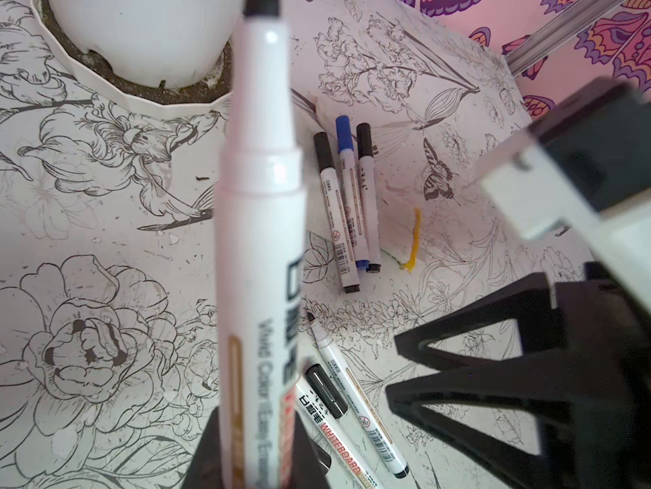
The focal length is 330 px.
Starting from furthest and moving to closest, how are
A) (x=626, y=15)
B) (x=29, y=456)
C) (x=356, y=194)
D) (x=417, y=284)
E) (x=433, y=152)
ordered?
(x=626, y=15), (x=433, y=152), (x=417, y=284), (x=356, y=194), (x=29, y=456)

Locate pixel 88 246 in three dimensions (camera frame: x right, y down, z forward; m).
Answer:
(-0.143, 0.001, 0.179)

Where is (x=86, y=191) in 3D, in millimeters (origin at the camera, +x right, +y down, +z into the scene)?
(-151, -32, 186)

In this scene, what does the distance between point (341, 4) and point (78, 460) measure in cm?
52.1

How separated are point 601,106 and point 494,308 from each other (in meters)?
0.10

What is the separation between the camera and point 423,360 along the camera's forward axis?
0.21 metres

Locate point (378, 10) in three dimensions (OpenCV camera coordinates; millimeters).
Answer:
(71, -318, 504)

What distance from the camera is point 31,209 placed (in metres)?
0.17

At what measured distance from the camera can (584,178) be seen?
0.413 feet

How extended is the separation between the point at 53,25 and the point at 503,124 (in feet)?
2.12

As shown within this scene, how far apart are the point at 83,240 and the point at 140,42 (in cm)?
12.4

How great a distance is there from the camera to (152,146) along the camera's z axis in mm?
223

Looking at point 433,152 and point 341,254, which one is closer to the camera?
point 341,254

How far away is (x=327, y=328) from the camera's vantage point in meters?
0.27

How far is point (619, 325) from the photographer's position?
15.5 cm

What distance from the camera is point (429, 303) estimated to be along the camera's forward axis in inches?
14.21

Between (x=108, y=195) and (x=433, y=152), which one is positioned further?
(x=433, y=152)

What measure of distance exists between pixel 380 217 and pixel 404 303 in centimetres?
7.8

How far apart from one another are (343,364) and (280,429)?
206 millimetres

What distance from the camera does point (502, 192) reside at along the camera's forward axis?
0.14 metres

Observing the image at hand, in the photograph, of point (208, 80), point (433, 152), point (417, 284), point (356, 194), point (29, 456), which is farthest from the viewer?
point (433, 152)

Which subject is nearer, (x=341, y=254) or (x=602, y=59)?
(x=341, y=254)

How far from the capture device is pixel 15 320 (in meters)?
0.15
